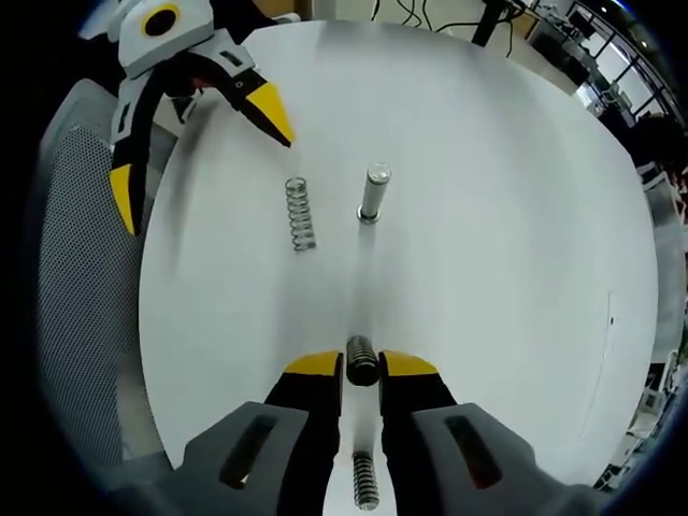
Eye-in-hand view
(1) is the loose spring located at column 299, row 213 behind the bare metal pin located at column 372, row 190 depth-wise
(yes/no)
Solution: Yes.
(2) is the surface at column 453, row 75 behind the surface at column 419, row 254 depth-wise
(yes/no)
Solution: Yes.
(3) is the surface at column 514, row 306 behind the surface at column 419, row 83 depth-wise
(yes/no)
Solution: No.
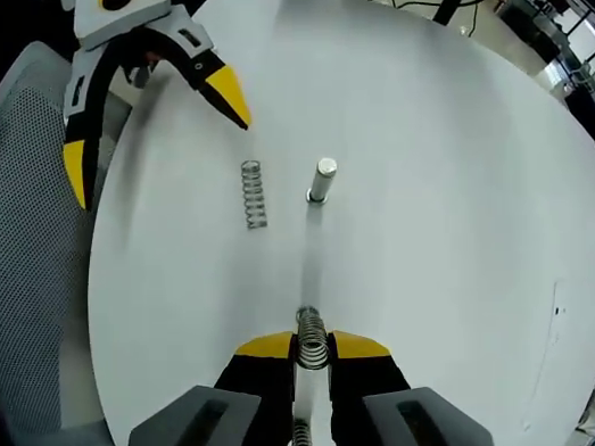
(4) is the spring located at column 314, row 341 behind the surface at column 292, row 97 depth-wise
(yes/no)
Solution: No.
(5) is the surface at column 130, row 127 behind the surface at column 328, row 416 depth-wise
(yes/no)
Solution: Yes.
